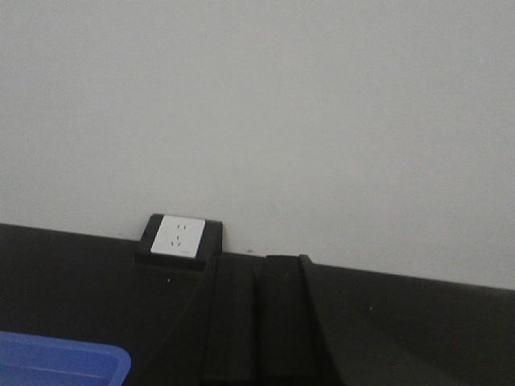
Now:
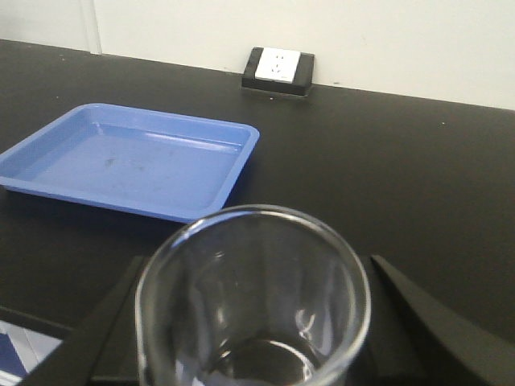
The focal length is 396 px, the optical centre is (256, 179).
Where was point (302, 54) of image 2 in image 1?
[207, 222]
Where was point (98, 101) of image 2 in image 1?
out of view
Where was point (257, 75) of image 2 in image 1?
[153, 250]
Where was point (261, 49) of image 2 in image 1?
[160, 216]
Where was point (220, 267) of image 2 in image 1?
out of view
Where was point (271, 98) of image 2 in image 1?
[169, 279]
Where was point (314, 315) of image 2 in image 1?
out of view
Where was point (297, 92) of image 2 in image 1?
[201, 268]
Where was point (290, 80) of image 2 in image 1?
[193, 256]
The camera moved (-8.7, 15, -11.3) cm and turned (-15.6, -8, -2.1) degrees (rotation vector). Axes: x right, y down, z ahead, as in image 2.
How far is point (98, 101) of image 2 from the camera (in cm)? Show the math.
Match in image 1: out of view, so can't triangulate
Estimated depth ~ 79.8 cm
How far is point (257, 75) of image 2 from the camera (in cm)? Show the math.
Match in image 1: (153, 250)
Lens distortion: small
Corrected for the turn = (153, 250) rotated by (15.6, 8, 2.1) degrees = (211, 138)
Parallax in y = 138 - 75 = 63 px
Pixels from centre = 138 - 179 = -41 px
Depth = (focal length * move down - pixels from centre * move ahead) / parallax = (396 * 15 - (-41) * (-11.3)) / 63 = (5940 - 463.3) / 63 = 5476.7 / 63 = 86.9 cm
